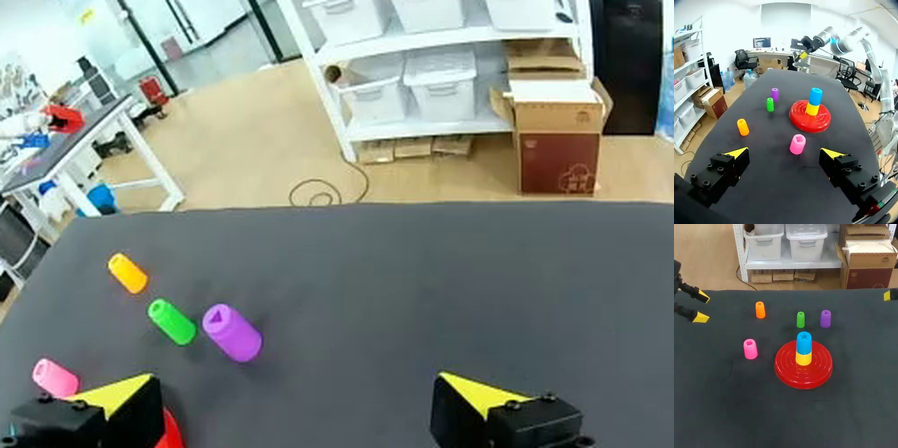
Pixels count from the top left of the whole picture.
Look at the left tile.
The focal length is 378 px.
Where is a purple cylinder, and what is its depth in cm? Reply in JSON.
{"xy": [233, 334], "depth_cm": 33.3}
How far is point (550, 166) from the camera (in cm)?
118.8
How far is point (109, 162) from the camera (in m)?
3.457
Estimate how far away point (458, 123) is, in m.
1.483
